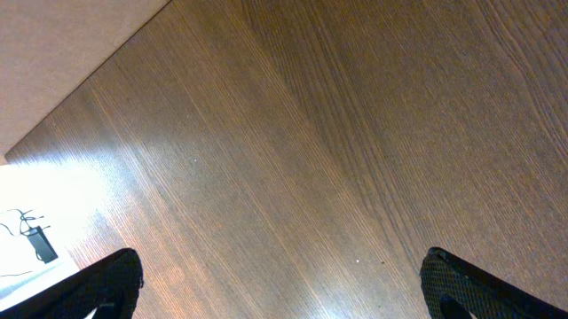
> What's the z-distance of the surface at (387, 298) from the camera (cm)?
30.6 centimeters.
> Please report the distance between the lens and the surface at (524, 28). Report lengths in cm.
24.1 centimeters.
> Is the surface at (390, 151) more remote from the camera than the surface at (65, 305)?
Yes.
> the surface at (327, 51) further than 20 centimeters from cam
Yes.
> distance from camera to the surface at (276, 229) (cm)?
31.9 centimeters.
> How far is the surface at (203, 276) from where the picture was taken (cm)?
35.1 centimeters.
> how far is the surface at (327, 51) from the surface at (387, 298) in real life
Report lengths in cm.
26.3 centimeters.
